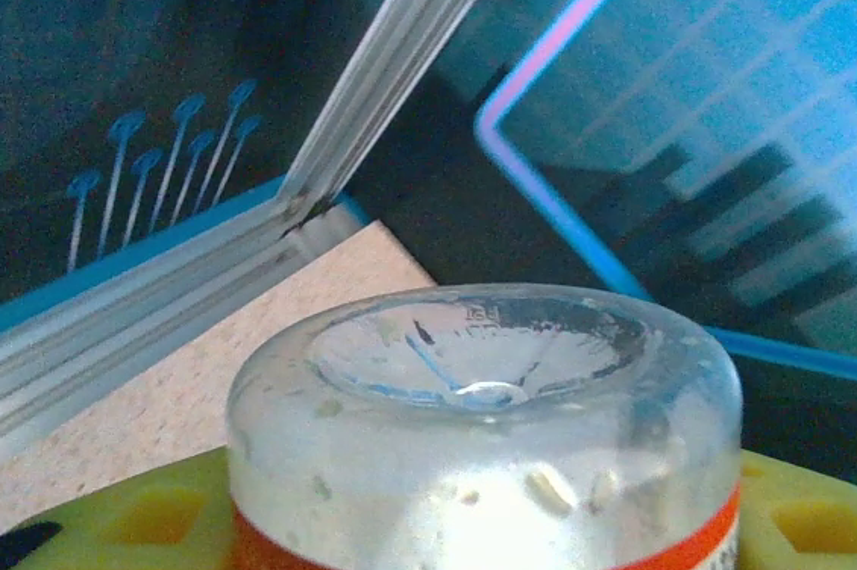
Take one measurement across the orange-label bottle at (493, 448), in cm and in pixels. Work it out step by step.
Real size: about 5.6 cm
Edges: (229, 448), (739, 448)
Size in the image = 739 - 229 = 510 px
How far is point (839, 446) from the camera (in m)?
0.42
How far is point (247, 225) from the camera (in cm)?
48.5
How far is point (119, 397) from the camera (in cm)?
34.7
